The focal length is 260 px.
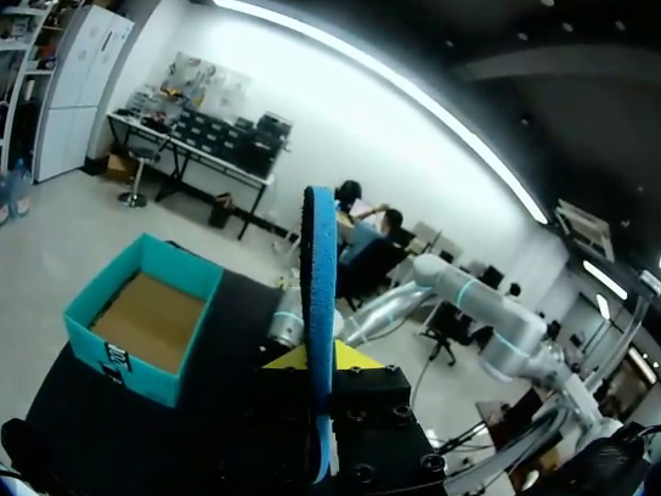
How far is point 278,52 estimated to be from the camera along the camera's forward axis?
2.385 m

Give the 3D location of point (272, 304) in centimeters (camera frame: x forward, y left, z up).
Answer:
(96.1, 22.3, -21.9)

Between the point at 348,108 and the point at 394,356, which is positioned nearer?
the point at 394,356

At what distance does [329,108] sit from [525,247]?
4.344m

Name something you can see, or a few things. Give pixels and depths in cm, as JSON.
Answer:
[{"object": "blue insole", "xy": [320, 299], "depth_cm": 7.4}]

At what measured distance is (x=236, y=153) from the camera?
8.165 feet

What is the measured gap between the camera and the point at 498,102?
249.7 cm

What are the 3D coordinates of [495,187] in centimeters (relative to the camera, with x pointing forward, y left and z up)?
(342.0, -264.0, 95.2)

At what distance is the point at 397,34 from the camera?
212.3 centimetres

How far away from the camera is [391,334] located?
2.768m

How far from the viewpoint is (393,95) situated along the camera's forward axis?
9.062 ft

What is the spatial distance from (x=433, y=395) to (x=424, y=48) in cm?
382.8

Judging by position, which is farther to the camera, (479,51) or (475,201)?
(475,201)

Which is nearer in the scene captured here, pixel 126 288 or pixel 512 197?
pixel 126 288

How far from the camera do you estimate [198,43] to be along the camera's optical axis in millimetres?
2143

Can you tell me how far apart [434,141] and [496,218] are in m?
1.758

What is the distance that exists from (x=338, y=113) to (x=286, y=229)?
163.3cm

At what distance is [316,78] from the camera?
2585mm
